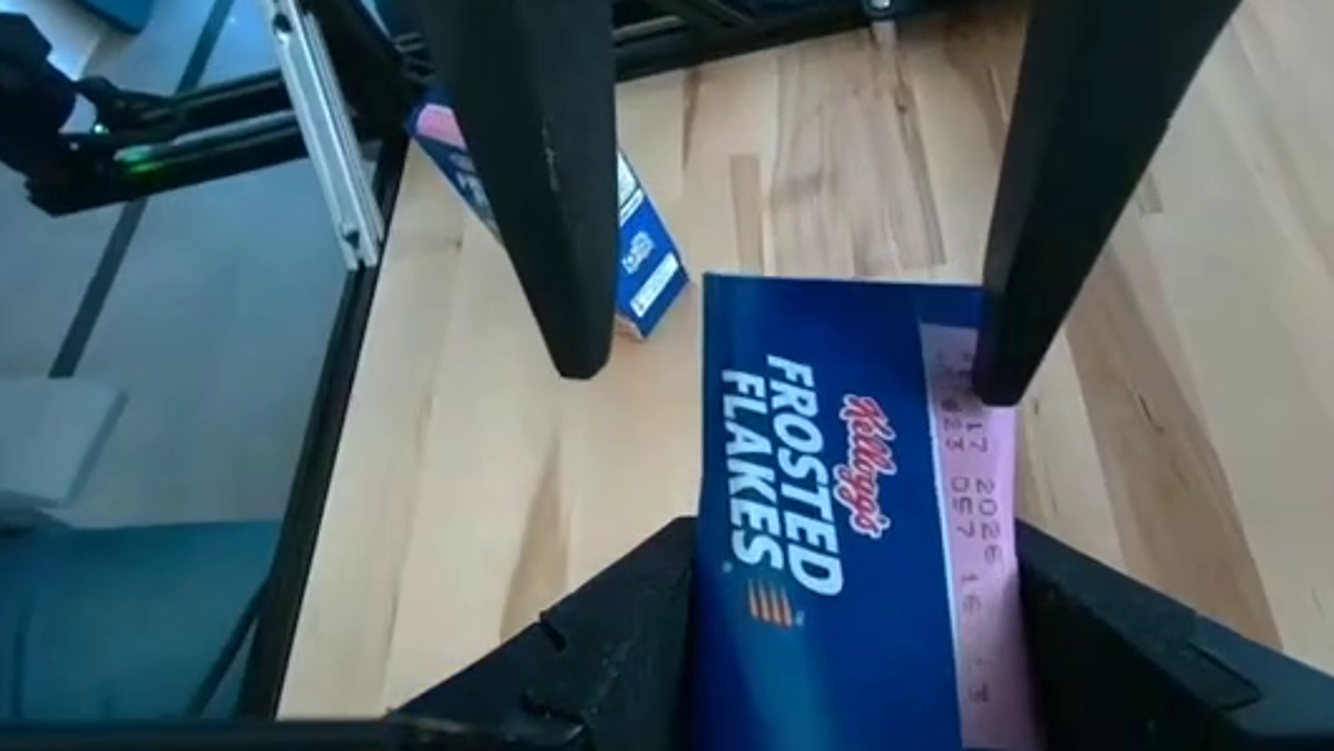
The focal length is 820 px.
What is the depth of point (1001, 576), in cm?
9.0
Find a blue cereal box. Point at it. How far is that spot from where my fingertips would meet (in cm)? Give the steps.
Where the fingertips would meet: at (859, 548), depth ≈ 10.9 cm
Blue cereal box: at (865, 742), depth ≈ 8.1 cm
Ahead = object depth - fingertip depth = 8.1 - 10.9 = -2.8 cm
Right of the fingertips ≈ -0.2 cm
Down from the fingertips ≈ 1.5 cm
Straight-line distance = √(ahead² + right² + down²) = √((-2.8)² + (-0.2)² + 1.5²) = 3.2 cm
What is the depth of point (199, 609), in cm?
59.9
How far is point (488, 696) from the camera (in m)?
0.061
